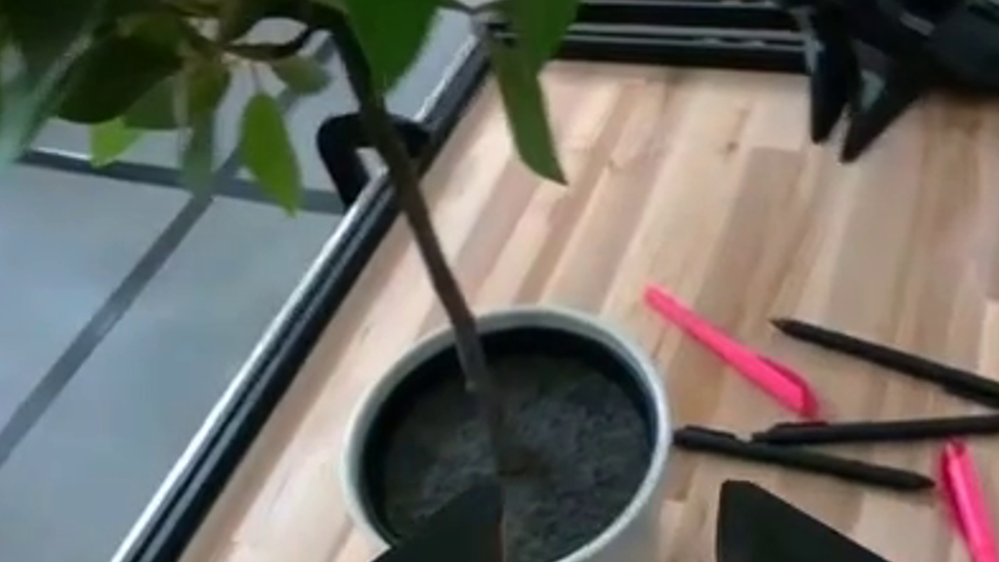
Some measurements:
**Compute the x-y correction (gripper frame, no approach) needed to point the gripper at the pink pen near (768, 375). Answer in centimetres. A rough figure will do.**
right: 11 centimetres, down: 11 centimetres

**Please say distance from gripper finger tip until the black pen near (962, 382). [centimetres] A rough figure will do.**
40 centimetres

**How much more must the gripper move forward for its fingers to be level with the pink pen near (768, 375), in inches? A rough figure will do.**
14 inches

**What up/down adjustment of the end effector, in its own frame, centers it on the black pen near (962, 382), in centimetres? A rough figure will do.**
down: 10 centimetres

